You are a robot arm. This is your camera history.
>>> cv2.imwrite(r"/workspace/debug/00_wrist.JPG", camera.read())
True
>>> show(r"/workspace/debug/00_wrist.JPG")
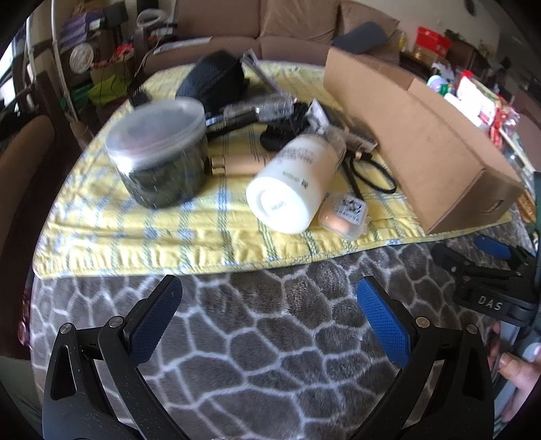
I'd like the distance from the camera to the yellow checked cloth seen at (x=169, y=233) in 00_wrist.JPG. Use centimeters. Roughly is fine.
14 cm
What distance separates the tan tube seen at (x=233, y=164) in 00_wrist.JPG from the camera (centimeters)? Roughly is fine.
17 cm
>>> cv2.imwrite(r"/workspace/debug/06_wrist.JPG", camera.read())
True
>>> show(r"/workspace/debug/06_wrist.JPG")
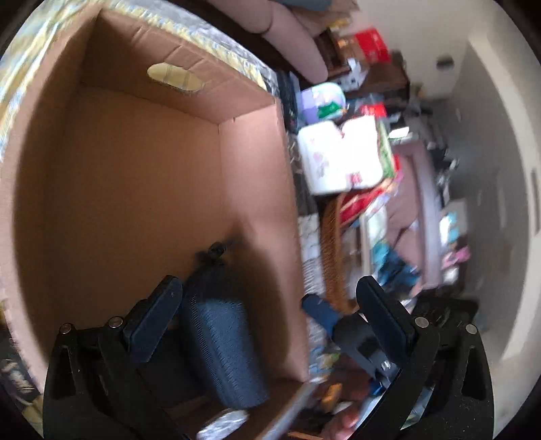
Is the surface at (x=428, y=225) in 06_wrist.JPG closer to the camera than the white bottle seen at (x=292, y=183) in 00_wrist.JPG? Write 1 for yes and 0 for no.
0
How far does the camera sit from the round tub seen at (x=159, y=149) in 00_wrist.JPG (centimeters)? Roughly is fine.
12 cm
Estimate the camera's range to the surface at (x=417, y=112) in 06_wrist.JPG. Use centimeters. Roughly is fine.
218 cm
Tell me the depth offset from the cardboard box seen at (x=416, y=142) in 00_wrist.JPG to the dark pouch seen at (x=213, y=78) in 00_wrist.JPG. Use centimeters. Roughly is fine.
3 cm
